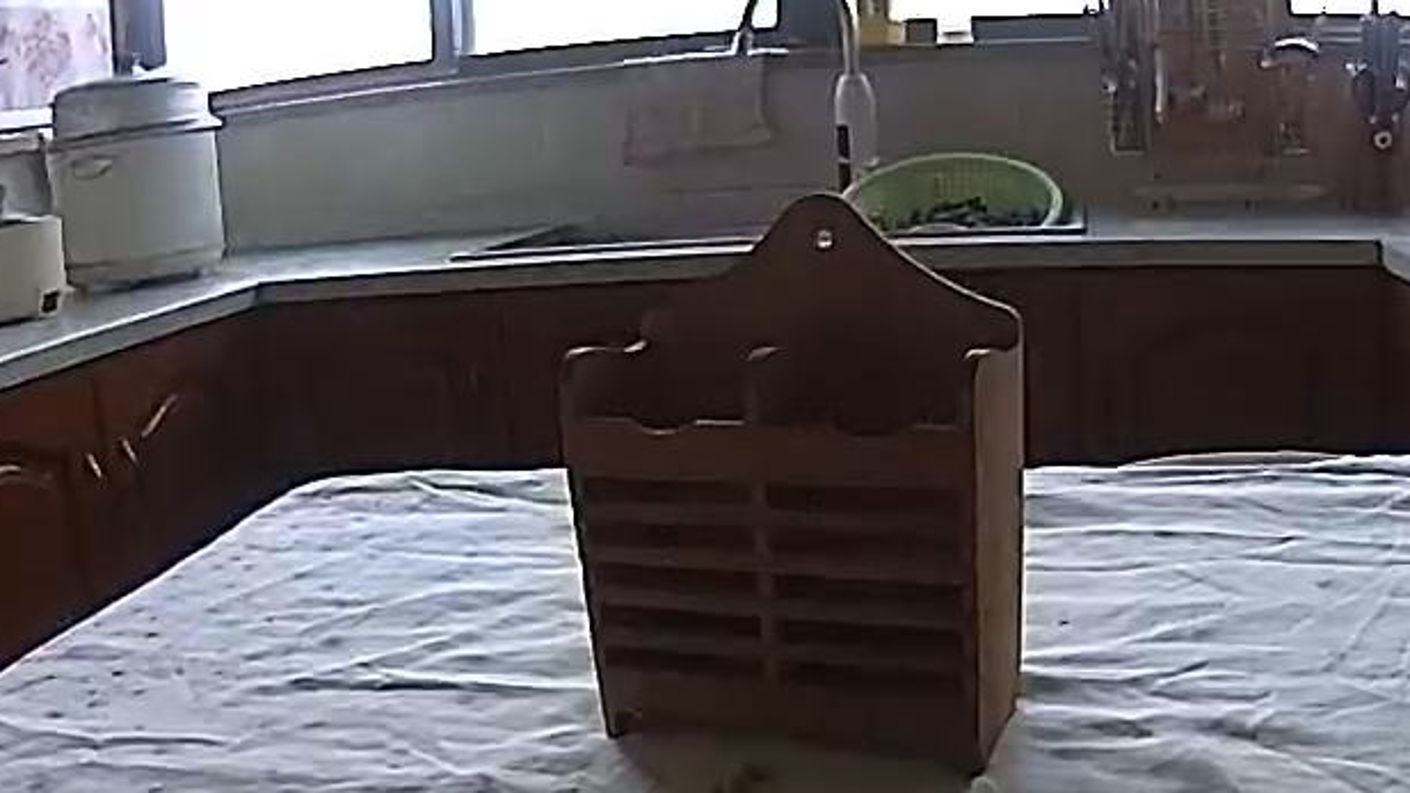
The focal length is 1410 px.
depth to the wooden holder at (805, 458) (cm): 44.7
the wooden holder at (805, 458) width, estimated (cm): 15.2
